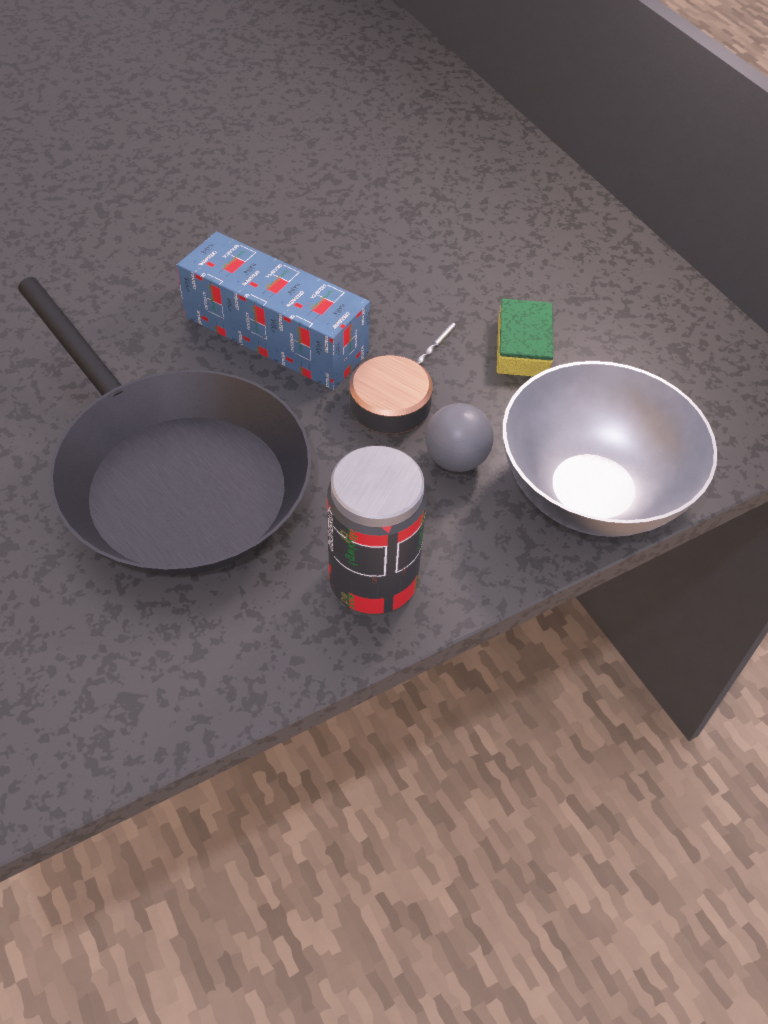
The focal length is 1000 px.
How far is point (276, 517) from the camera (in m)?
0.944
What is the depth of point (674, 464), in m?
0.968
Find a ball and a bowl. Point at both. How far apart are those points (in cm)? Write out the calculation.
Ball: at (459, 437), depth ≈ 94.1 cm
Bowl: at (608, 447), depth ≈ 100.7 cm
Offset across the image ≈ 15.5 cm
Depth offset = 100.7 - 94.1 = 6.6 cm
Total distance = sqrt(offset across the image^2 + depth offset^2) = sqrt(15.5^2 + 6.6^2) = 16.8 cm
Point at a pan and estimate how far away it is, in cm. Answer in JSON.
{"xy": [173, 461], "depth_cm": 98.3}
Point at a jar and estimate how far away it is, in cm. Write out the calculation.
Position in the image: (375, 528)
Edge pixels: (328, 530), (423, 530)
Apparent span = 423 - 328 = 95 px
Real span ≈ 7.7 cm
Depth = focal length * real span / apparent span = 1000 * 7.7 / 95 = 81.1 cm
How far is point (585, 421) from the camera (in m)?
1.008
